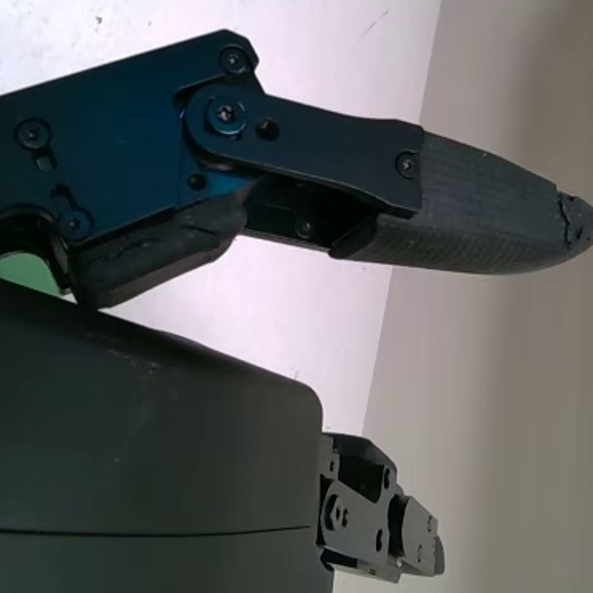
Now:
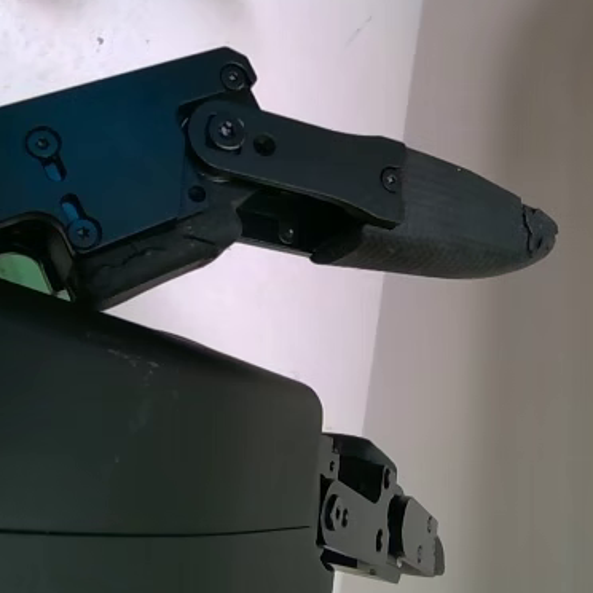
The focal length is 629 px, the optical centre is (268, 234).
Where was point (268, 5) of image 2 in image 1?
out of view
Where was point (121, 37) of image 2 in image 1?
[122, 17]
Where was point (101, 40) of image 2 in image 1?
[99, 19]
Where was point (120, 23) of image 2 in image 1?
[121, 3]
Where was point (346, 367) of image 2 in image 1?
[349, 366]
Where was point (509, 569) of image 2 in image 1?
[507, 579]
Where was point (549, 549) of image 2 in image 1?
[549, 560]
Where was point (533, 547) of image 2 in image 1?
[533, 558]
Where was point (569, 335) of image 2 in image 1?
[579, 343]
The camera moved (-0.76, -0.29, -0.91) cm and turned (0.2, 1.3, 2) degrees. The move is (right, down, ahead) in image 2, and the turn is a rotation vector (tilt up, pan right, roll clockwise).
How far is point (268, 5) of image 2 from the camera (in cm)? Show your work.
Same point in image 1: out of view, so can't triangulate
Estimated depth ≈ 44.4 cm
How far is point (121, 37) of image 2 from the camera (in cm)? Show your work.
Same point in image 1: (122, 17)
Lens distortion: small
With the camera's turn undone = (122, 17) rotated by (-0.2, -1.3, -2) degrees = (100, 24)
Parallax in x = 100 − 121 = -21 px
Pixels from centre = 100 − 268 = -168 px
Depth = (focal length × move right − pixels from centre × move ahead) / parallax = (629 × (-0.76) − (-168) × (-0.91)) / (-21) = (-478.04 − 152.88) / (-21) = -630.92 / (-21) = 30.0 cm
